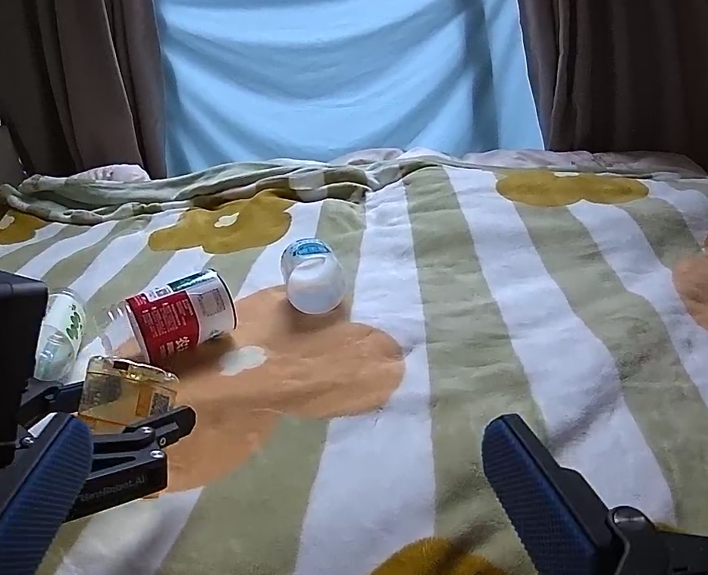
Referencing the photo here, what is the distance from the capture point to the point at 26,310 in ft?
0.467

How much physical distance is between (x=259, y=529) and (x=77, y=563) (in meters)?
0.106

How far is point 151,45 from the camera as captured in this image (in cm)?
103.1

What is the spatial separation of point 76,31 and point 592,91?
4.263 ft

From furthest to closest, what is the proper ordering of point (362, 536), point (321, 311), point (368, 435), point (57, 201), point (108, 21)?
point (108, 21)
point (57, 201)
point (321, 311)
point (368, 435)
point (362, 536)

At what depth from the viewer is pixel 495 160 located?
910 mm

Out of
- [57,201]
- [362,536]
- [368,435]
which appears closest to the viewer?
[362,536]

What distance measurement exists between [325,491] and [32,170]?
4.323 feet

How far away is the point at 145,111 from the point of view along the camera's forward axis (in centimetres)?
109.2

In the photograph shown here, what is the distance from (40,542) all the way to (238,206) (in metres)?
0.738

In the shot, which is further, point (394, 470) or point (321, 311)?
point (321, 311)

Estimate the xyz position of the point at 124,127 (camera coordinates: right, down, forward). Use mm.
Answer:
(-583, -421, 1051)

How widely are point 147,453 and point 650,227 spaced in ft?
1.754

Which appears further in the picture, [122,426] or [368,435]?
[368,435]

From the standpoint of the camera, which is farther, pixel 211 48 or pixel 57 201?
pixel 211 48

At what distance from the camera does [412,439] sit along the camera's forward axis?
0.873 feet

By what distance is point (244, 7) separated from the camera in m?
1.086

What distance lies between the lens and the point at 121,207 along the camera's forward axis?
0.826 meters

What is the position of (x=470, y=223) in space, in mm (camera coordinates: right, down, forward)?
(144, -77, 556)

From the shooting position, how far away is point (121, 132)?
3.450 feet

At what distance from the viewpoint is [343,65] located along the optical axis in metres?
1.150

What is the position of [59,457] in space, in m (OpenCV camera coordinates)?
(-0.065, 0.039, 0.085)

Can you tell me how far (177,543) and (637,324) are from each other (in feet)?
1.186
